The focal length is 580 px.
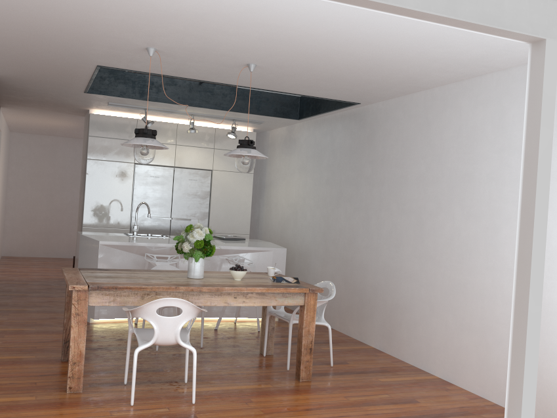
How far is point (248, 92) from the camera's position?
7.31 m

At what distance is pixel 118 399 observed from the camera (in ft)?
12.5

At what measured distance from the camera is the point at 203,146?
27.4 feet

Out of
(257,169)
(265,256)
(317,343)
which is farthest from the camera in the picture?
(257,169)

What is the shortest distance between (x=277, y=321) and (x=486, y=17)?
4689mm

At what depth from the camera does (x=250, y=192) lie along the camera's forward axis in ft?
28.4

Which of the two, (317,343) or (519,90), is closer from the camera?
(519,90)

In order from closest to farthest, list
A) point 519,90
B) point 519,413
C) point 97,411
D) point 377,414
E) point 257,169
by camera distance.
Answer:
1. point 519,413
2. point 97,411
3. point 377,414
4. point 519,90
5. point 257,169

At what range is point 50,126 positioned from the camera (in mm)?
10211

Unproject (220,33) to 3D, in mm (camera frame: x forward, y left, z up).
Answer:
(3966, 396, 1204)

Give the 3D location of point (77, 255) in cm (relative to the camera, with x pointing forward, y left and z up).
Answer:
(661, 231, -54)

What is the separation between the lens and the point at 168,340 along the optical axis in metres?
3.84

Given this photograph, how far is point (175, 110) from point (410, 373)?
4378mm

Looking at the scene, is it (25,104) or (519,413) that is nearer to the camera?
(519,413)

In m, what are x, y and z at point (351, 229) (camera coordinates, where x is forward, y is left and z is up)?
(6.45, -0.80, -0.23)

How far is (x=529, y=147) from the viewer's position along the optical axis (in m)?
2.97

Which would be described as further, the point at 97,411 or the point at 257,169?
the point at 257,169

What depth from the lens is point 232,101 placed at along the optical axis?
7229 mm

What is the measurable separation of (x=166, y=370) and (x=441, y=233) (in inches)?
101

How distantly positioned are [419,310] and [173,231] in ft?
13.4

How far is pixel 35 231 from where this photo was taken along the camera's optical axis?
11.7 m

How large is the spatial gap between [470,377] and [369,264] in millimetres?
1729

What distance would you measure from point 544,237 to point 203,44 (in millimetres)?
2668
